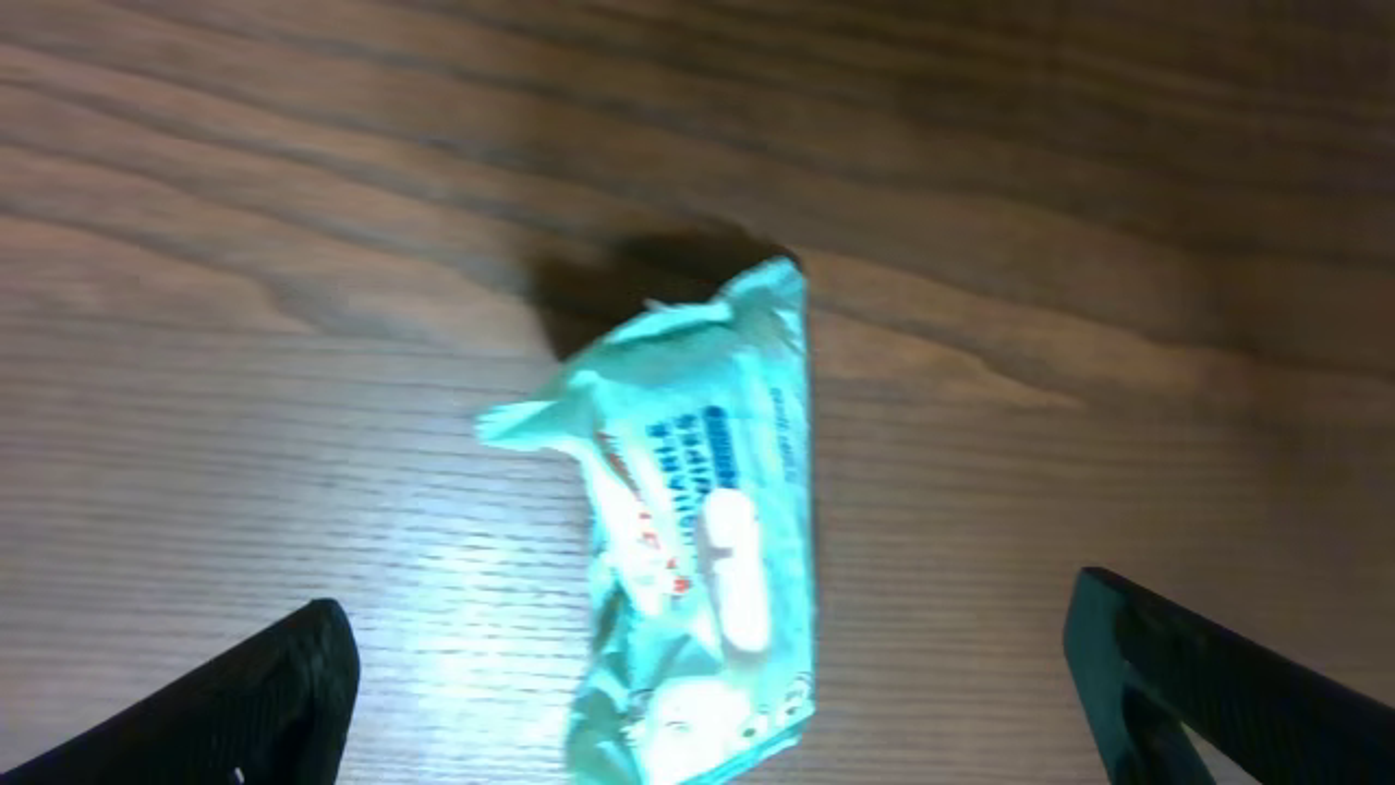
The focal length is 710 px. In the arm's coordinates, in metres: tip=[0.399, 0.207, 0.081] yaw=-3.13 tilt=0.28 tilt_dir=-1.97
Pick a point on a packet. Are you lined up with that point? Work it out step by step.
Packet: at (670, 406)
Going straight down, the gripper lands at: (652, 464)
Error right in the picture ≈ 0.000 m
Error up in the picture ≈ 0.025 m
Picture right, in the arm's axes = (cos(yaw), sin(yaw)) = (cos(-3.13), sin(-3.13)) = (-1.000, -0.012)
Picture up, in the arm's axes = (-sin(yaw), cos(yaw)) = (0.012, -1.000)
Move = error right × picture right + error up × picture up = 0.000 × (-1.000, -0.012) + 0.025 × (0.012, -1.000) = (0.000, -0.025) m
New position = tip + move = (0.399, 0.207) + (0.000, -0.025) = (0.399, 0.182) m
Length of the move = √(0.000² + (-0.025)²) = 0.025 m
Lined up (within 0.02 m)? 0.025 ≥ 0.02, so no
